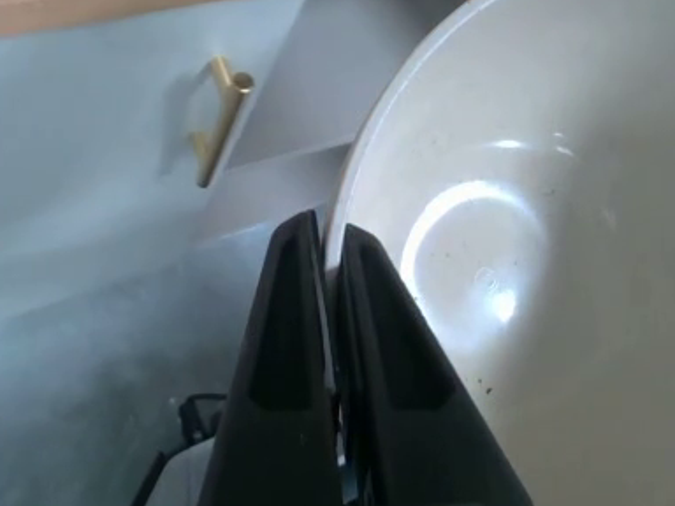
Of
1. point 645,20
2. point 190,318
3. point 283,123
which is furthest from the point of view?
point 190,318

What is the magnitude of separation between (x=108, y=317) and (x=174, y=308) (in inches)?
4.03

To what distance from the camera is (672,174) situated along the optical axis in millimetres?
192

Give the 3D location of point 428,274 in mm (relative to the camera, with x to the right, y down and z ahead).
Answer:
(29, 7, 191)

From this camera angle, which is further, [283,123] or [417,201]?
[283,123]

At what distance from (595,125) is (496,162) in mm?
32

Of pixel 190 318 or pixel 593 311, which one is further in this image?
pixel 190 318

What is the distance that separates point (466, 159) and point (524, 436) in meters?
0.09

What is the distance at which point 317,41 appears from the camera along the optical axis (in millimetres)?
625

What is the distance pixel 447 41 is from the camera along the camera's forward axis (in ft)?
0.48

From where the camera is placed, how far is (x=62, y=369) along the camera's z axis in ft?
2.62

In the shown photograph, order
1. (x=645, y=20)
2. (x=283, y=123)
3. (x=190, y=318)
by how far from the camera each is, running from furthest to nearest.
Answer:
(x=190, y=318)
(x=283, y=123)
(x=645, y=20)

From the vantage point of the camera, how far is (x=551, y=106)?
185 millimetres

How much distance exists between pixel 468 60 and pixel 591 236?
8.0 cm

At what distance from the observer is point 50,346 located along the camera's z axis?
79.7cm

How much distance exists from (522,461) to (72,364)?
77.4 cm

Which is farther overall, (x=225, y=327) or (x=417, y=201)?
(x=225, y=327)

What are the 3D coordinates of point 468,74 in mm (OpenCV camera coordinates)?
(36, -49, 164)

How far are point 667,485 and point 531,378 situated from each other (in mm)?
47

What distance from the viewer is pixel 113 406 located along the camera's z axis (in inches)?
32.33

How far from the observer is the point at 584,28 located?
0.16 meters

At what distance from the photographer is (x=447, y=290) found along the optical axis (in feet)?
0.64

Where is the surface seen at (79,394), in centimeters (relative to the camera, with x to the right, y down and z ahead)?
(-37.8, 20.8, 80.5)
